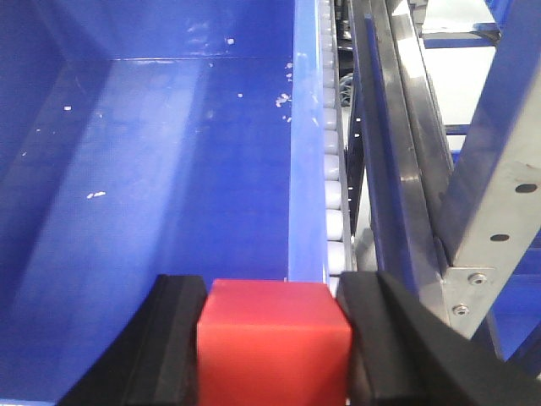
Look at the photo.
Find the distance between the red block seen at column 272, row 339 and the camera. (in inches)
about 3.5 in
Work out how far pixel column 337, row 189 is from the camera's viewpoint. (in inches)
about 17.2 in
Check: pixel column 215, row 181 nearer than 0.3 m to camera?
no
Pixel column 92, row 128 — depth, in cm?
about 49.7 cm
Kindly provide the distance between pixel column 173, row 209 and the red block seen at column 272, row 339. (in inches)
about 13.7 in
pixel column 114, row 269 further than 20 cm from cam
yes
